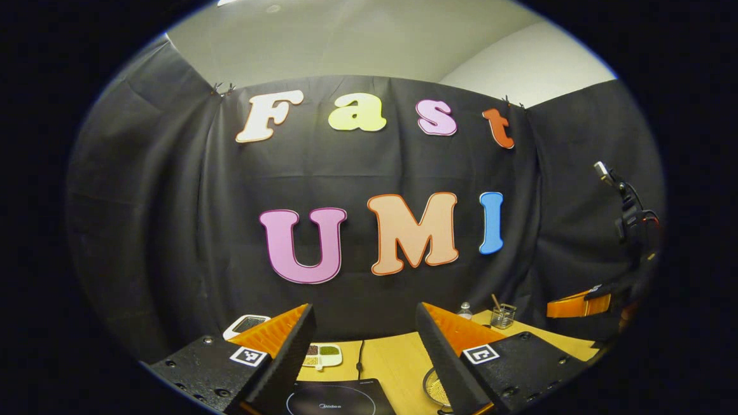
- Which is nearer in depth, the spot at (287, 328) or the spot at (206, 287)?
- The spot at (287, 328).
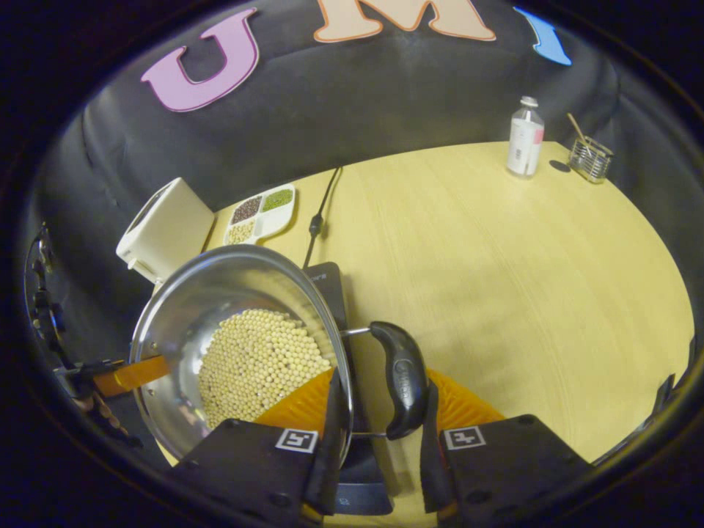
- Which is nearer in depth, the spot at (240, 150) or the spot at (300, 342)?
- The spot at (300, 342).
